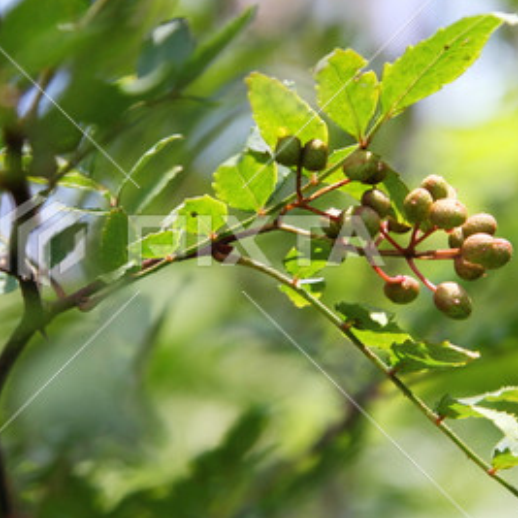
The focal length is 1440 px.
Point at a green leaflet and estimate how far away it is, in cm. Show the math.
Pixel: (437, 61)
Edges: (381, 101), (513, 14)
Span in pixels = √((513 - 381)² + (101 - 14)²) = 158 px
Actual span ≈ 2.1 cm
Distance = focal length · actual span / span in pixels = 1440 · 2.1 / 158 = 19.1 cm
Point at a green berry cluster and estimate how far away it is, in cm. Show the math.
Pixel: (412, 224)
Edges: (278, 144), (485, 274)
Span in pixels = √((485 - 278)² + (274 - 144)²) = 244 px
Actual span ≈ 3.5 cm
Distance = focal length · actual span / span in pixels = 1440 · 3.5 / 244 = 20.7 cm
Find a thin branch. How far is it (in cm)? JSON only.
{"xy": [416, 402], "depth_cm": 21.0}
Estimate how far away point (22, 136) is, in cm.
19.8
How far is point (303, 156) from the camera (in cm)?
20.2
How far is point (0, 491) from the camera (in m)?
0.27
